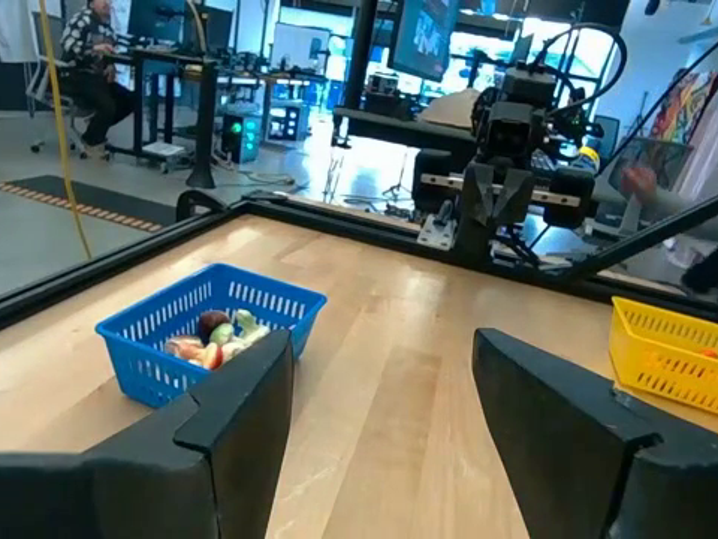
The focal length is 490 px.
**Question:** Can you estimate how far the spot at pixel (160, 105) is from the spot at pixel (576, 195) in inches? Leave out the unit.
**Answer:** 171.0

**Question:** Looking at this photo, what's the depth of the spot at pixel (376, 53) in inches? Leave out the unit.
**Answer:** 50.4

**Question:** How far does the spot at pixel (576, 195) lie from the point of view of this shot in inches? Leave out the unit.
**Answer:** 20.7

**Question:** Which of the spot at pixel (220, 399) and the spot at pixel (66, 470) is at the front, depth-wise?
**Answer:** spot at pixel (66, 470)

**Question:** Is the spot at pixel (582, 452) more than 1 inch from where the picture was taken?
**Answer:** Yep

